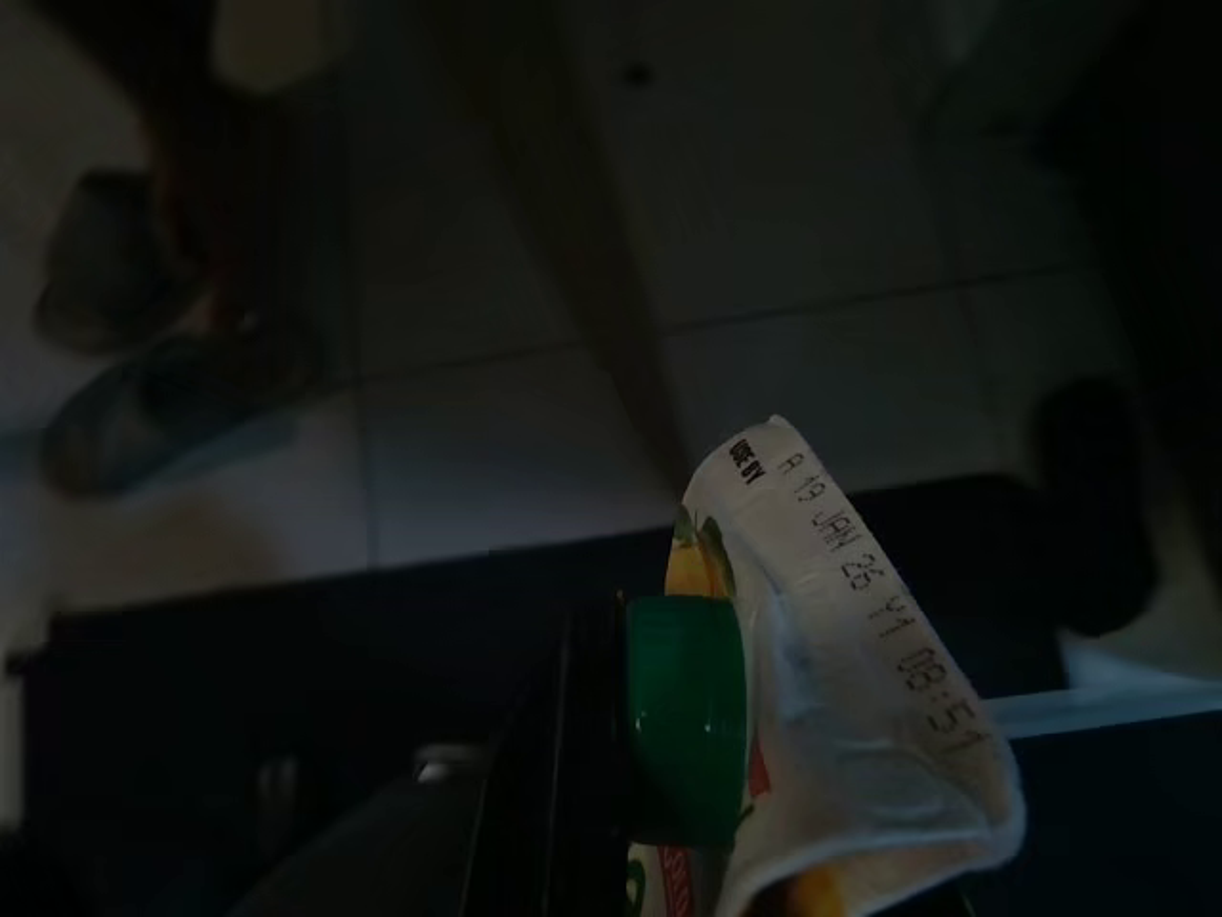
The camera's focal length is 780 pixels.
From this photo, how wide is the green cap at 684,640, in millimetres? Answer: 12 mm
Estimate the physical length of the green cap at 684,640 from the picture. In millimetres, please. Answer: 25 mm
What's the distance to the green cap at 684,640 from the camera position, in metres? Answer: 0.082 m
